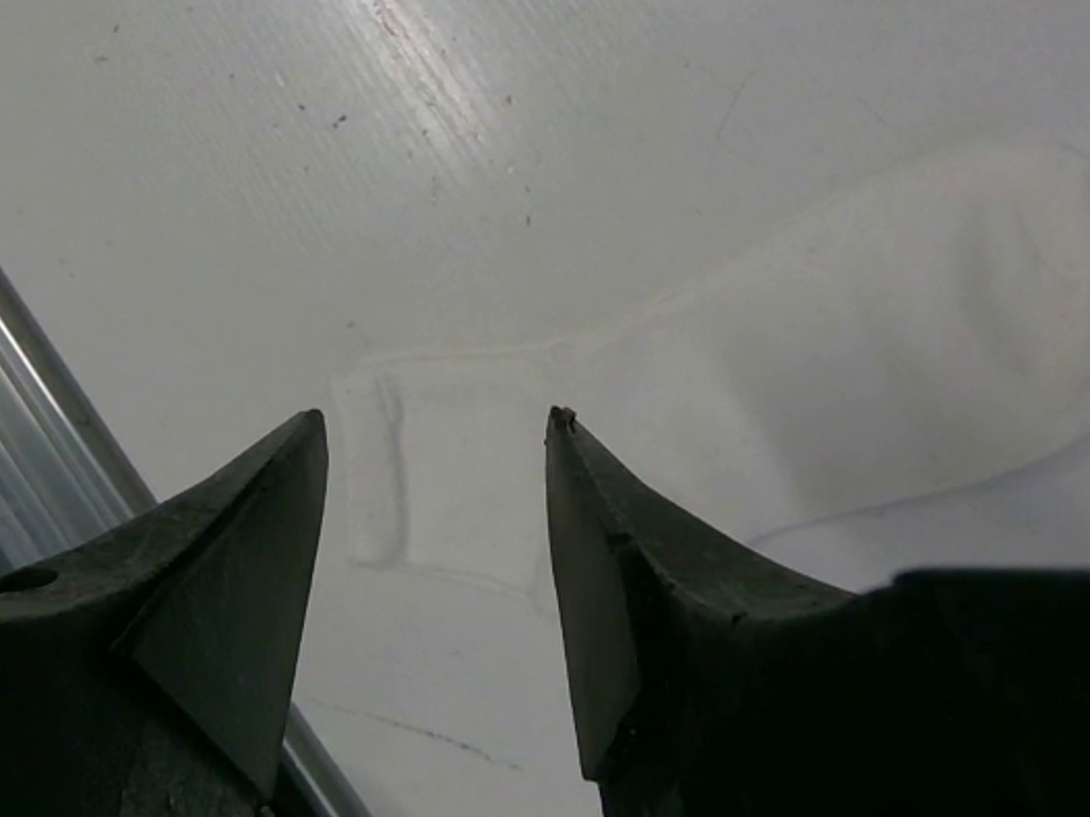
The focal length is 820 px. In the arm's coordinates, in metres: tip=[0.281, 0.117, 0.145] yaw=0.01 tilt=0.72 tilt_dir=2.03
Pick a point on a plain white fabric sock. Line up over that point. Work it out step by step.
Plain white fabric sock: at (902, 346)
Spot straight below the gripper: (592, 296)
Offset right in the picture ≈ 0.095 m
Offset up in the picture ≈ -0.008 m
Picture right, in the arm's axes = (cos(yaw), sin(yaw)) = (cos(0.01), sin(0.01)) = (1.000, 0.010)
Picture up, in the arm's axes = (-sin(yaw), cos(yaw)) = (-0.010, 1.000)
Move = offset right × picture right + offset up × picture up = 0.095 × (1.000, 0.010) + (-0.008) × (-0.010, 1.000) = (0.095, -0.007) m
New position = tip + move = (0.281, 0.117) + (0.095, -0.007) = (0.376, 0.110) m
Distance to move = √(0.095² + (-0.007)²) = 0.095 m
Lined up before moving (within 0.02 m)? 0.095 ≥ 0.02, so no
